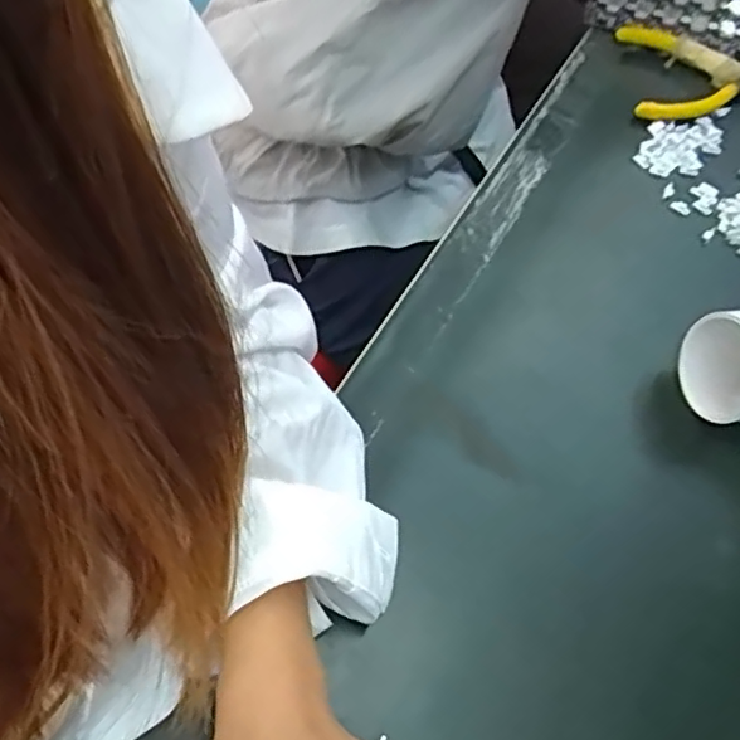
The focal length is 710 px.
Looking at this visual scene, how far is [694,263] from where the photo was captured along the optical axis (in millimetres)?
487

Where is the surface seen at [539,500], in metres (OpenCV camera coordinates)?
(0.089, 0.072, 0.387)

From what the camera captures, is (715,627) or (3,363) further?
(715,627)

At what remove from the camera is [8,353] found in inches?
4.80

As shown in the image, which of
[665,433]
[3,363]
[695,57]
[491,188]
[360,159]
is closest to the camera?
[3,363]

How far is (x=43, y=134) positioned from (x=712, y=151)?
51.2 cm

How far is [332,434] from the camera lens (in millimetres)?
318

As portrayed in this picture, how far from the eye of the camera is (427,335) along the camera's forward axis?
1.359 ft

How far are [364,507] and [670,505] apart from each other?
0.18 meters

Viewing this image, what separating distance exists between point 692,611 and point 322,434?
0.694ft

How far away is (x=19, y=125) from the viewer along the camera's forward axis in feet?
0.38

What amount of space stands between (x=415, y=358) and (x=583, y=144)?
22.8 cm

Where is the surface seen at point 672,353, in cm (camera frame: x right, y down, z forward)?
(16.8, -0.6, 42.8)

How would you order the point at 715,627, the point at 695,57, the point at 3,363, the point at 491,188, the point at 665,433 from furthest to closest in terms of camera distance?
the point at 695,57
the point at 491,188
the point at 665,433
the point at 715,627
the point at 3,363

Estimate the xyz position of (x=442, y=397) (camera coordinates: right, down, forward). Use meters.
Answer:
(0.038, 0.017, 0.393)

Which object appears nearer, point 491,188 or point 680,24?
point 491,188

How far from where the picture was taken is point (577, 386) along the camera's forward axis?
420mm

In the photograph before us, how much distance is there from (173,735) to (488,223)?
13.67 inches

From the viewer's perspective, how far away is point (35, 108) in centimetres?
11.5

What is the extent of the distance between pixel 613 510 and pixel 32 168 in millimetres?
346

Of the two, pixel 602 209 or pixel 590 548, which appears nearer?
pixel 590 548

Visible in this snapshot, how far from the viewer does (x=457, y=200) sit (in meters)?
0.79

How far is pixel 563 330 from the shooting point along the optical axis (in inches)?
16.96
